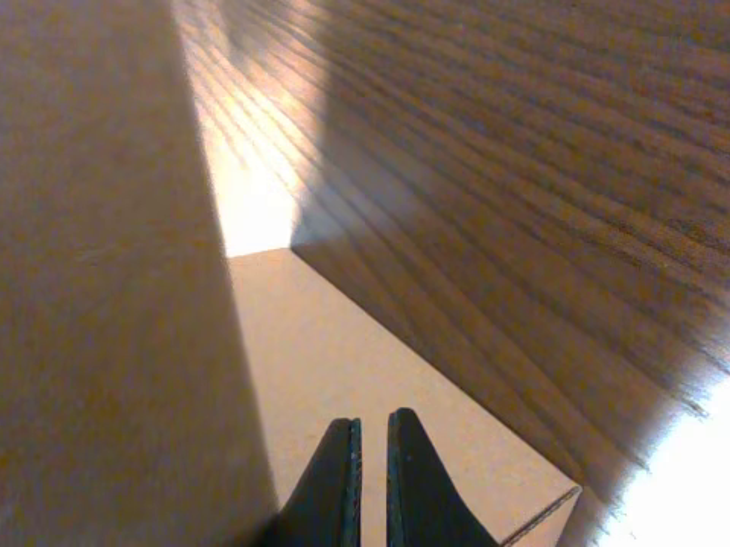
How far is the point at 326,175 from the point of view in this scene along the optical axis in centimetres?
24.1

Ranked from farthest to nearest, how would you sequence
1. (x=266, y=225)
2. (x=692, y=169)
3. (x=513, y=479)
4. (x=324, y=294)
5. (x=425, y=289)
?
(x=266, y=225) → (x=324, y=294) → (x=425, y=289) → (x=513, y=479) → (x=692, y=169)

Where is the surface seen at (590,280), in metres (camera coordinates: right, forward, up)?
(0.064, 0.141, -0.002)

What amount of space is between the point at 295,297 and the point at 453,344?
0.297ft

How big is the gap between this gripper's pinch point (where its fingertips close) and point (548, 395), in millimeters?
89

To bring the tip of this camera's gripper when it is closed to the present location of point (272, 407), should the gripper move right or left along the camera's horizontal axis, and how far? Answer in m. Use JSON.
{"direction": "left", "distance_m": 0.033}

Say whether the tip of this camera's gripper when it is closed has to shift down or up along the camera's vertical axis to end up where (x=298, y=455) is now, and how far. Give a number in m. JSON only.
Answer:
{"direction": "down", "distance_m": 0.027}

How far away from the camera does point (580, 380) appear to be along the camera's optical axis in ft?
0.49

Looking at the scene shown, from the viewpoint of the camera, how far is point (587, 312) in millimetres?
143

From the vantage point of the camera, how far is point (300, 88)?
0.24 metres

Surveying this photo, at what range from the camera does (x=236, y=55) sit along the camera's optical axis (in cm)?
29.2

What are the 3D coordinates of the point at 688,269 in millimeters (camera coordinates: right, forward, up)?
(78, 119, 1)

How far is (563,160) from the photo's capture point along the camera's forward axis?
0.459 ft

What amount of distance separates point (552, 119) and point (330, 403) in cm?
12.4

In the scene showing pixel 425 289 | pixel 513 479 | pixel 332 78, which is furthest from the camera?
pixel 332 78

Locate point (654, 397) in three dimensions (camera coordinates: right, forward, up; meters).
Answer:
(0.078, 0.133, -0.033)

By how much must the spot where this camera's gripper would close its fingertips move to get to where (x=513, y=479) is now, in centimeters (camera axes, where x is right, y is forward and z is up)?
(4.9, 6.6, -3.3)

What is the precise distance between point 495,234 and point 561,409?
2.36 inches

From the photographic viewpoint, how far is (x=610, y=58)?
0.12 m

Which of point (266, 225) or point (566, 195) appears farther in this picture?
point (266, 225)

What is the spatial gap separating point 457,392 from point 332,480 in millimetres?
133

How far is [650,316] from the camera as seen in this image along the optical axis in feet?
0.42

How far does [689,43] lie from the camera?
0.11 metres

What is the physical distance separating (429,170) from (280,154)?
0.389 ft

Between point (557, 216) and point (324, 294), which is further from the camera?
point (324, 294)

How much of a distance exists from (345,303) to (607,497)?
137 mm

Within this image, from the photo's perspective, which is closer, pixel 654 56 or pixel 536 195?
pixel 654 56
